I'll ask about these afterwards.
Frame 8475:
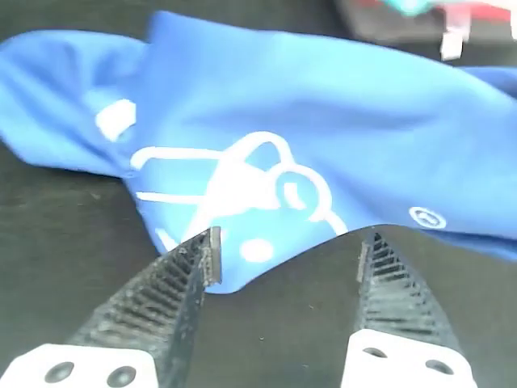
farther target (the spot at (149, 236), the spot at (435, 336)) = The spot at (149, 236)
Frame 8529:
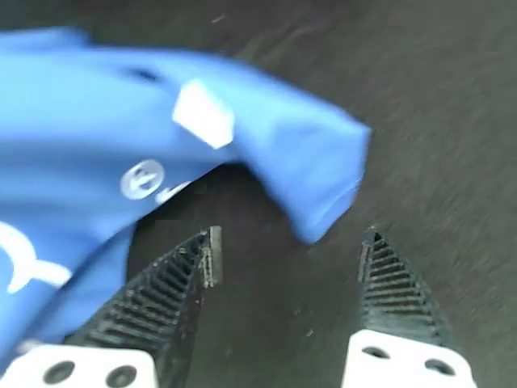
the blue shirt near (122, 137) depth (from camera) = 14 centimetres
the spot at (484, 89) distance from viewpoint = 16 centimetres
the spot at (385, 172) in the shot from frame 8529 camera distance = 16 centimetres
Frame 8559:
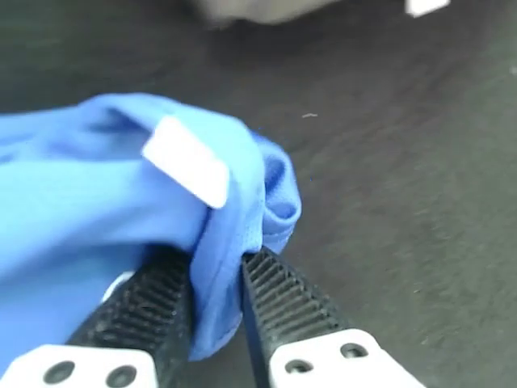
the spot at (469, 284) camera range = 13 centimetres
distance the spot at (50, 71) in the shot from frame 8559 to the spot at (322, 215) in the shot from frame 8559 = 9 centimetres
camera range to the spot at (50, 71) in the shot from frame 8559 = 10 centimetres
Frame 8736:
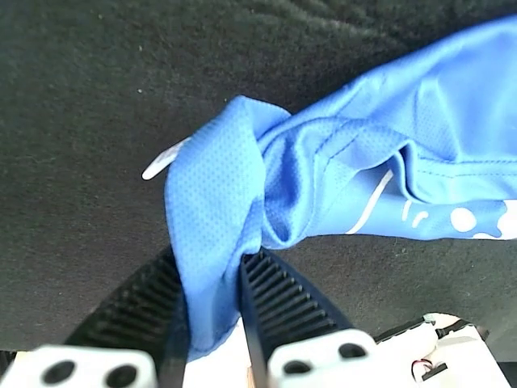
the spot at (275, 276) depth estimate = 10 centimetres
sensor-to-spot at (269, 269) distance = 11 centimetres
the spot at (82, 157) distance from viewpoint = 18 centimetres
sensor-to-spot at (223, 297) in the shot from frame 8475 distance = 23 centimetres
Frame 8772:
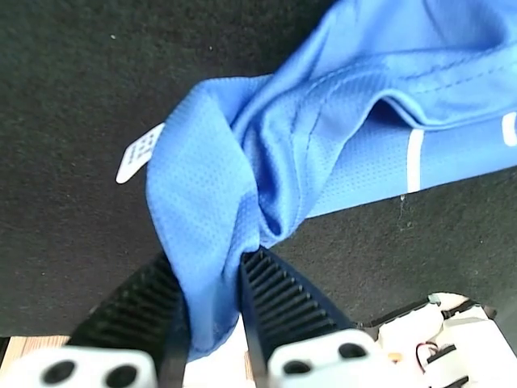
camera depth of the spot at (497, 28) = 13 centimetres
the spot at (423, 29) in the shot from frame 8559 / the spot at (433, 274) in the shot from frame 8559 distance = 8 centimetres
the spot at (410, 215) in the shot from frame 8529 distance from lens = 17 centimetres
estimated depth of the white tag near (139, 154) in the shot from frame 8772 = 18 centimetres
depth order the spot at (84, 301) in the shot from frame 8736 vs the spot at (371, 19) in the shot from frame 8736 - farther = The spot at (84, 301) in the shot from frame 8736
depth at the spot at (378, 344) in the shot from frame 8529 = 8 centimetres
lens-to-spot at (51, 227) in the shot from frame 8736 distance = 21 centimetres
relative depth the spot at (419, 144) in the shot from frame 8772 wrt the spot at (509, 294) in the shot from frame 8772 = -10 centimetres
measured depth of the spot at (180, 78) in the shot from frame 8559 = 11 centimetres
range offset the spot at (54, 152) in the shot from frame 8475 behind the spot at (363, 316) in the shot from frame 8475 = 11 centimetres
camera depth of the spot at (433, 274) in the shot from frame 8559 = 13 centimetres
